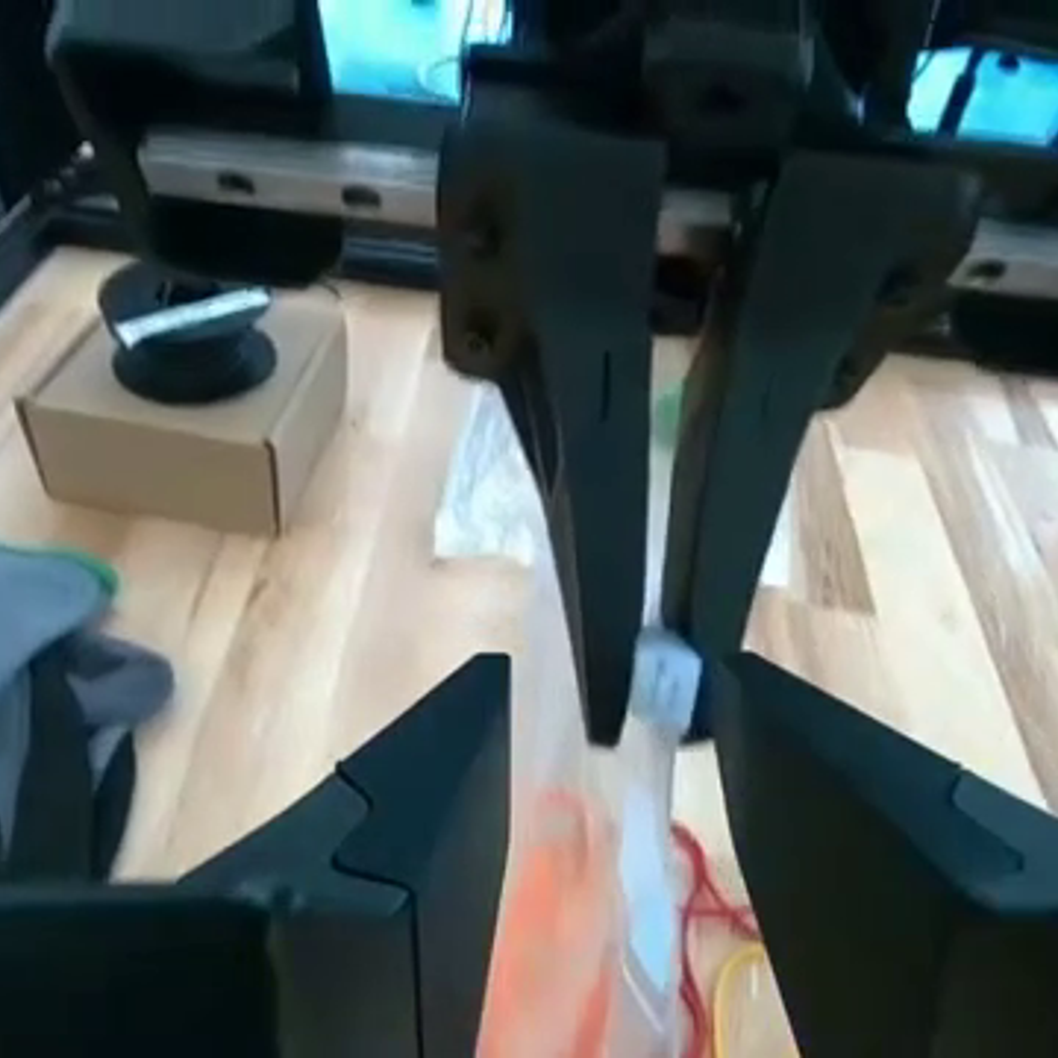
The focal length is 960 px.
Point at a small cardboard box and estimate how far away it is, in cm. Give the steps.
Position in the image: (177, 412)
Opposite edges: (34, 456), (341, 404)
Size in pixels = sqrt((341 - 34)**2 + (456 - 404)**2) = 311 px
True size ~ 13.2 cm
Depth = focal length * true size / size in pixels = 960 * 13.2 / 311 = 40.7 cm
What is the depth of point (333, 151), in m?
0.14
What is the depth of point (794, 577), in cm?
42.4
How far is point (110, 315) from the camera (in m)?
0.37
